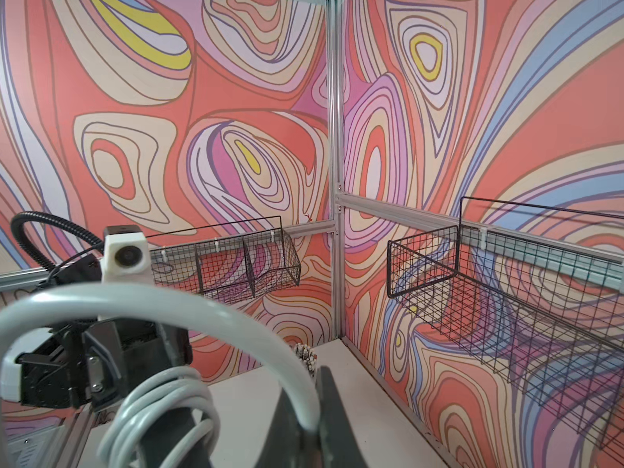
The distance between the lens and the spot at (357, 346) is 87 cm.
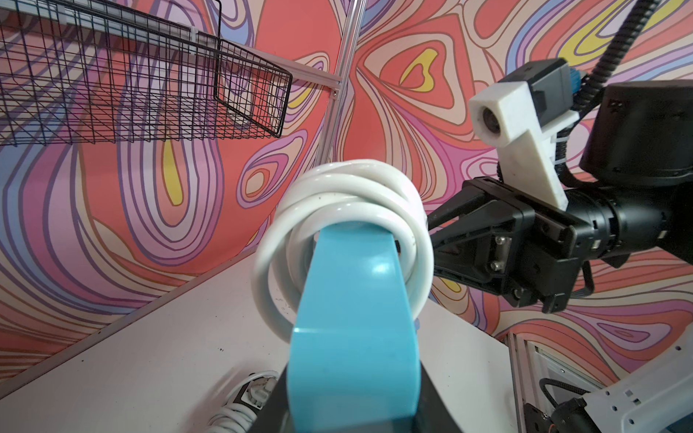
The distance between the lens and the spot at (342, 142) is 80 cm.
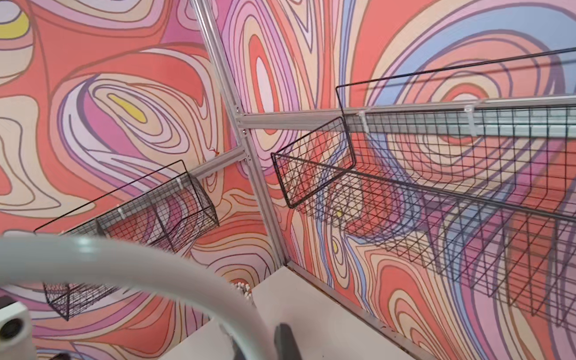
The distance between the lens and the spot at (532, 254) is 41 cm.
